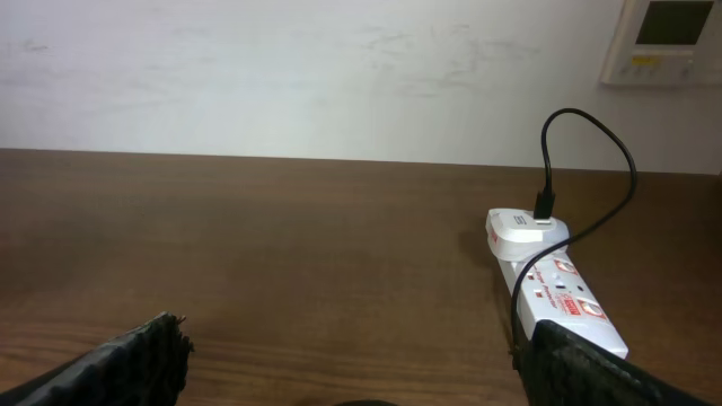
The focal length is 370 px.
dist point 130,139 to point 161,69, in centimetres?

14.9 centimetres

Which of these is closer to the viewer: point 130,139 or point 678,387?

point 678,387

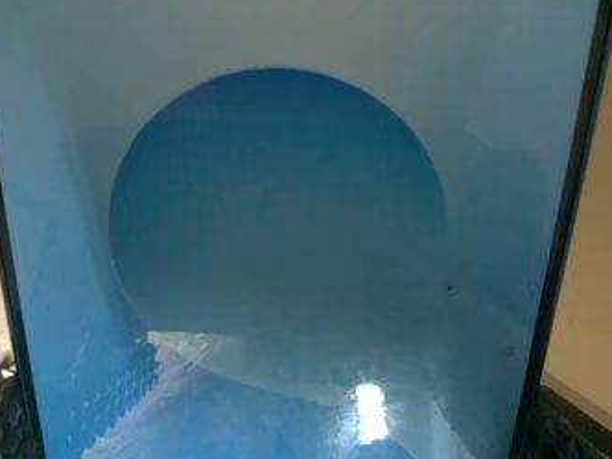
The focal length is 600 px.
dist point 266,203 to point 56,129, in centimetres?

2.9 centimetres

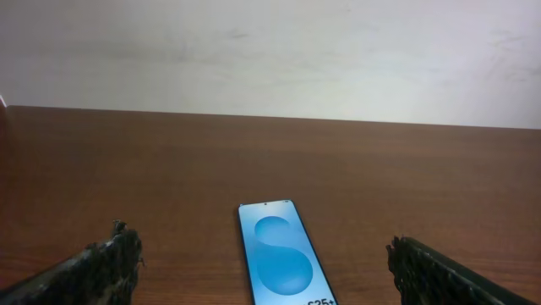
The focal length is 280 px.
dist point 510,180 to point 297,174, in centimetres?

36.2 centimetres

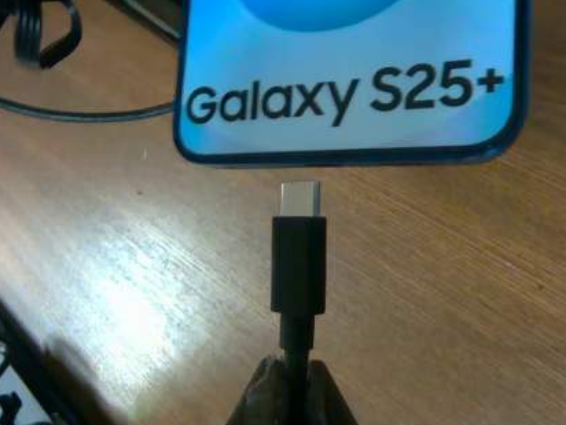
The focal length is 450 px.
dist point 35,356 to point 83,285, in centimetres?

8.1 centimetres

